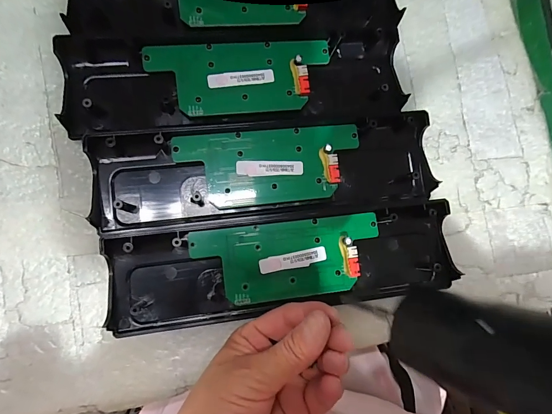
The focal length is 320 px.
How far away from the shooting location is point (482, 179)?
0.271 m

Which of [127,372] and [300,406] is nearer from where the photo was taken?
[300,406]

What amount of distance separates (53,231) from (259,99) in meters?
0.173

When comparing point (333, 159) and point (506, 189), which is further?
point (506, 189)

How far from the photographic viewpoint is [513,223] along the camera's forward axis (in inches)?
10.71

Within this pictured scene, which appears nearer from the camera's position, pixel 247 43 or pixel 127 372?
pixel 127 372

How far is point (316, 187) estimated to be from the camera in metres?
0.240

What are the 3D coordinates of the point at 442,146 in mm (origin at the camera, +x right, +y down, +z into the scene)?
(138, -50, 269)

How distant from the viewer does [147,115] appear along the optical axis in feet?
0.758

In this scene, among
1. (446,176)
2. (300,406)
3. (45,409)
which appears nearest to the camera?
(300,406)

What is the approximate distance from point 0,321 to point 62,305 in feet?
0.129

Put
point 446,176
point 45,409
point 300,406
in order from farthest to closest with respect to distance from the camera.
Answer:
point 446,176
point 45,409
point 300,406

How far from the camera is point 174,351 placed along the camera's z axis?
0.729 feet

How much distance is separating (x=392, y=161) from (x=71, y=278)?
254 millimetres

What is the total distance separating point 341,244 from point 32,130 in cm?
23.5

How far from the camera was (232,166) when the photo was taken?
0.231 m

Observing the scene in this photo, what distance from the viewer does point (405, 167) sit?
0.859ft

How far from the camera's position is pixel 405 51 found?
0.272 meters

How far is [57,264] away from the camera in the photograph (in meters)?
0.217

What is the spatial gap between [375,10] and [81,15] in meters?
0.227

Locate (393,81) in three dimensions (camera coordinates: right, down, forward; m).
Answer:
(0.094, -0.101, 0.259)

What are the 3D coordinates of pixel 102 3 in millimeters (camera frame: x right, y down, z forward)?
(-127, -149, 231)

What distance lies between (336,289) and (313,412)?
7.9cm
